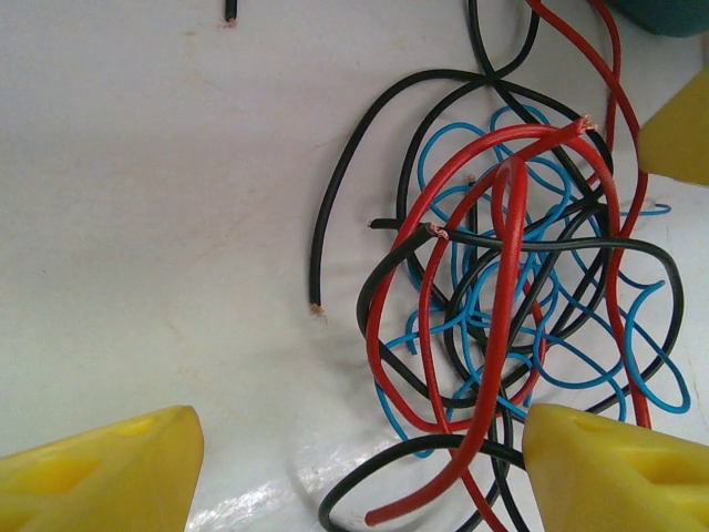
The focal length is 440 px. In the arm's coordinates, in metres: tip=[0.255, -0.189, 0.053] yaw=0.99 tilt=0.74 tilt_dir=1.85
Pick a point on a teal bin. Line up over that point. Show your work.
Teal bin: pixel (690, 19)
Going straight down, the gripper lands at: (295, 395)
Gap right in the picture ≈ 0.191 m
Gap up in the picture ≈ 0.161 m
Picture right, in the arm's axes = (cos(yaw), sin(yaw)) = (cos(0.99), sin(0.99)) = (0.549, 0.836)
Picture up, in the arm's axes = (-sin(yaw), cos(yaw)) = (-0.836, 0.549)
Move = gap right × picture right + gap up × picture up = 0.191 × (0.549, 0.836) + 0.161 × (-0.836, 0.549) = (-0.030, 0.248) m
Target = tip + move = (0.255, -0.189) + (-0.030, 0.248) = (0.225, 0.059) m
Distance to move = √((-0.030)² + 0.248²) = 0.250 m
Lined up before moving (within 0.02 m)? 0.250 ≥ 0.02, so no
